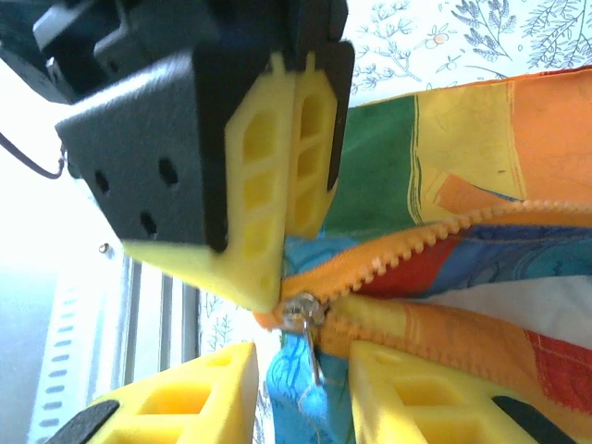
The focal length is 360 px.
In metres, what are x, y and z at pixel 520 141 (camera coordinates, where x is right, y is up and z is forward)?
(0.132, 0.048, 0.214)

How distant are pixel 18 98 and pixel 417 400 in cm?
57.6

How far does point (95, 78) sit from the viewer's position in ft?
0.272

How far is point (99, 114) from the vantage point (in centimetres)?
6.7

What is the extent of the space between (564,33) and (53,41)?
0.293m

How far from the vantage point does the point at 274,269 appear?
93 mm

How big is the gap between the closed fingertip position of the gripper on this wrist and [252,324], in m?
0.144

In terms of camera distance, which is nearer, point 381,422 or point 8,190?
point 381,422

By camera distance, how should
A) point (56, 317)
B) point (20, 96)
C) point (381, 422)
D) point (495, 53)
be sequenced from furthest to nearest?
point (20, 96)
point (56, 317)
point (495, 53)
point (381, 422)

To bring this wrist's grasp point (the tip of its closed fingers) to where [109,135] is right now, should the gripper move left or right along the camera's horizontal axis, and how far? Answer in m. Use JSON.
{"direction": "left", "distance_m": 0.037}

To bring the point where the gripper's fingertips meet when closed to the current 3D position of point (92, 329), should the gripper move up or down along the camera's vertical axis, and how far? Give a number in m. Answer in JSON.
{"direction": "down", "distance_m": 0.047}

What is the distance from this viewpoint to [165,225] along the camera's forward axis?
0.072 meters

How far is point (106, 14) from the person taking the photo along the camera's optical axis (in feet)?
0.217

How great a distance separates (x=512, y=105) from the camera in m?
0.224

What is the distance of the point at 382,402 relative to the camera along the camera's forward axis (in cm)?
6.2

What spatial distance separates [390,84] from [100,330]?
287 millimetres

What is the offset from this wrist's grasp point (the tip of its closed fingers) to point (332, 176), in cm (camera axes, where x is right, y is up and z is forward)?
(0.9, 4.9, 1.6)

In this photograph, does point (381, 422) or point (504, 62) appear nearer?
point (381, 422)

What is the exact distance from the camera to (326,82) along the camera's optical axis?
8.9cm

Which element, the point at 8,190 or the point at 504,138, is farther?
the point at 8,190

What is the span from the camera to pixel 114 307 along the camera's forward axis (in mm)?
275

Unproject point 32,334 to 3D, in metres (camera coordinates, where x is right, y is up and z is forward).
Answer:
(-0.220, -0.093, 0.295)

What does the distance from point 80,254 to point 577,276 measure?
1.162 ft

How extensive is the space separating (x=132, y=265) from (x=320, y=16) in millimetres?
261

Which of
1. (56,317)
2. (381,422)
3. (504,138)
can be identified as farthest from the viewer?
(56,317)

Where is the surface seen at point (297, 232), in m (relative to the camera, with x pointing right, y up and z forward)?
(0.000, -0.003, 0.102)
